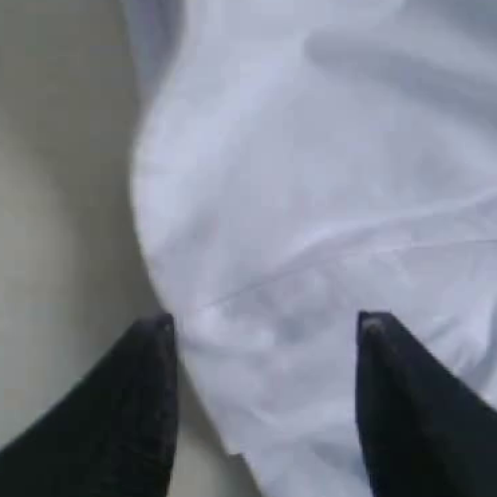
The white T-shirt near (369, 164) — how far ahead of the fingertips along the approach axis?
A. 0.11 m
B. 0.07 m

A

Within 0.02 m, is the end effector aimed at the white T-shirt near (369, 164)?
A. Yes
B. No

B

